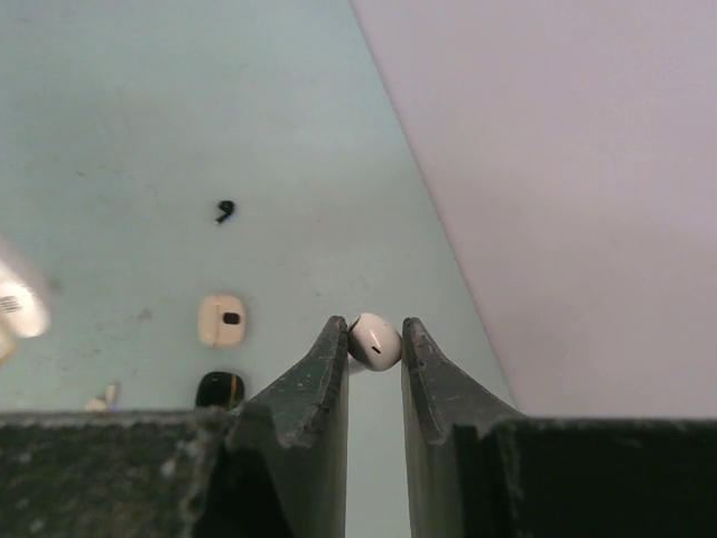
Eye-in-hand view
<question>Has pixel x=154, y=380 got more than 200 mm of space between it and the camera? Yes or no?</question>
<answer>Yes.</answer>
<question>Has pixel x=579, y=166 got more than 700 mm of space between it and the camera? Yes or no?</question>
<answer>No.</answer>
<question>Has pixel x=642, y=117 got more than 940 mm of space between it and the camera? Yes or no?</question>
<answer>No.</answer>
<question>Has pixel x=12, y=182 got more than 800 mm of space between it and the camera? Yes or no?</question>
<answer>No.</answer>
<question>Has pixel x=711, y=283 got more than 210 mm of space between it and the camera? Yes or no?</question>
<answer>Yes.</answer>
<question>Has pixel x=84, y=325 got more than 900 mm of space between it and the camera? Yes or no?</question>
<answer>No.</answer>
